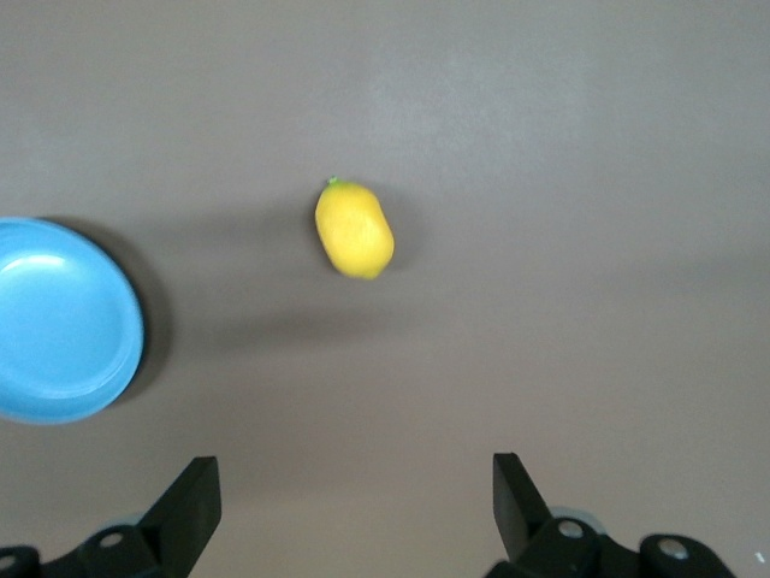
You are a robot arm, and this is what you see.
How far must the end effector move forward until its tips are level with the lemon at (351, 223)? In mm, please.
245

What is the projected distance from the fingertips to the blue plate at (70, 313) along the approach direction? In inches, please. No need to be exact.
11

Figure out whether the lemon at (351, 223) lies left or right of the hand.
left

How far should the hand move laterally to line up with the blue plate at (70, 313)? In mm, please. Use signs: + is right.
-293

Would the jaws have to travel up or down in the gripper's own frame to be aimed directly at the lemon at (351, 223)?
up

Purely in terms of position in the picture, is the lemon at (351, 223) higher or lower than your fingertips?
higher

